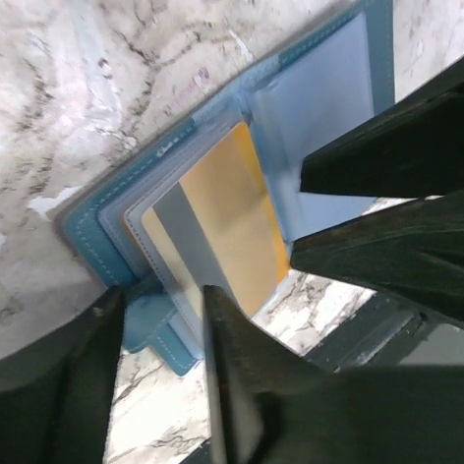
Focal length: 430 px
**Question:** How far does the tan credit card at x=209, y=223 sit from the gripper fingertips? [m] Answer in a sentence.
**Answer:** The separation between the fingertips and the tan credit card at x=209, y=223 measures 0.030 m.

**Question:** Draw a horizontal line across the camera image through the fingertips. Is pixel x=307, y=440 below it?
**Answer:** Yes.

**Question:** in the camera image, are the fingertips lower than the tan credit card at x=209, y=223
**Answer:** Yes.

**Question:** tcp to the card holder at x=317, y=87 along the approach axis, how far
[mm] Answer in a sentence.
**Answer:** In the gripper's forward direction, the gap from the tips to the card holder at x=317, y=87 measures 71 mm.

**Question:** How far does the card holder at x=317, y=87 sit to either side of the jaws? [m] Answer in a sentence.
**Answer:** For the fingers to line up with the card holder at x=317, y=87, the hand should shift 0.060 m to the right.

